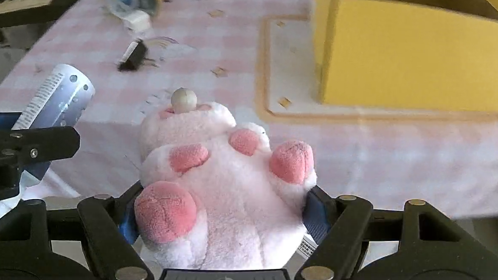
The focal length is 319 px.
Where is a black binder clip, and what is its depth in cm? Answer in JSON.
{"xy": [133, 56], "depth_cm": 37.0}
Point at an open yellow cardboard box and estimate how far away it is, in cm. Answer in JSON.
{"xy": [414, 38], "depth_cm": 23.4}
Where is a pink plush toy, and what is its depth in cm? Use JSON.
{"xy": [223, 182], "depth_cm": 11.0}
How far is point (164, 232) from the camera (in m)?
0.092
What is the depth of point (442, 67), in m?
0.249
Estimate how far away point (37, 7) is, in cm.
56.2
